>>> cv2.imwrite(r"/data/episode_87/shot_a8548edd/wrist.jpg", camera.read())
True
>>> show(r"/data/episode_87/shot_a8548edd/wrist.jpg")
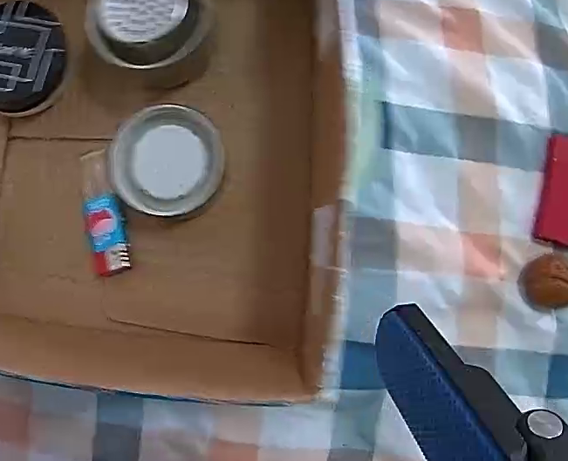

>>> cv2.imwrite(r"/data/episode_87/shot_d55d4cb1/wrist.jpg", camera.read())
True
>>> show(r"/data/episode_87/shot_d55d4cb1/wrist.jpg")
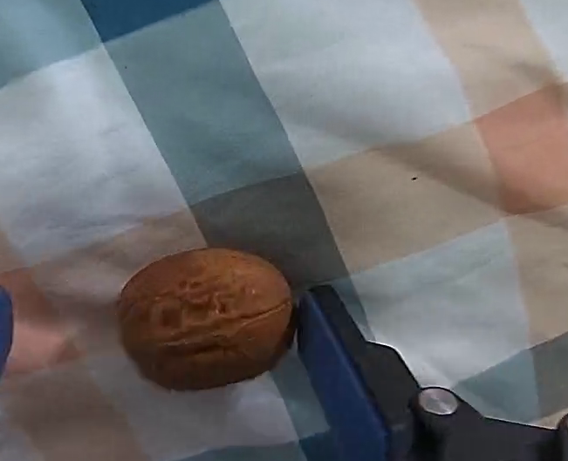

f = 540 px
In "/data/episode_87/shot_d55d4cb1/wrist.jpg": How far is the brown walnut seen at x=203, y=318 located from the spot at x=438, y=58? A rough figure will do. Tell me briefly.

roughly 8cm

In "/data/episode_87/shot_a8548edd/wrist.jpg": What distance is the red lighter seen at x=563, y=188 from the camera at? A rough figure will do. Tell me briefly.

32cm or so.

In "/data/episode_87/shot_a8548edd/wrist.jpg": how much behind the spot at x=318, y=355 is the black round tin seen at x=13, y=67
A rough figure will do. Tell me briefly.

Looks like 6cm.

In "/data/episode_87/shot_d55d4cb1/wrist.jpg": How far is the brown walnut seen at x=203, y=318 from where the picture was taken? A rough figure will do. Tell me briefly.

The depth is 11cm.

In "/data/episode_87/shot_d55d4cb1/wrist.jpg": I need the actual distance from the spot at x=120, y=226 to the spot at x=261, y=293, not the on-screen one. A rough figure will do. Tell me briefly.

Around 4cm.

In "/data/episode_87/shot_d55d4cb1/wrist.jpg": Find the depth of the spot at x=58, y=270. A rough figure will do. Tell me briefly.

The depth is 13cm.

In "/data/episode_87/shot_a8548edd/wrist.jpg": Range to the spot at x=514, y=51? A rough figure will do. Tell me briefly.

Close to 32cm.

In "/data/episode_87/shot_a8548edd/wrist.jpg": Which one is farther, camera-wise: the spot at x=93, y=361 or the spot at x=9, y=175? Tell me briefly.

Probably the spot at x=9, y=175.

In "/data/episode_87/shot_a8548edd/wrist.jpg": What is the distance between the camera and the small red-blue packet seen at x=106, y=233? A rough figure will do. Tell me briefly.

Its depth is about 30cm.

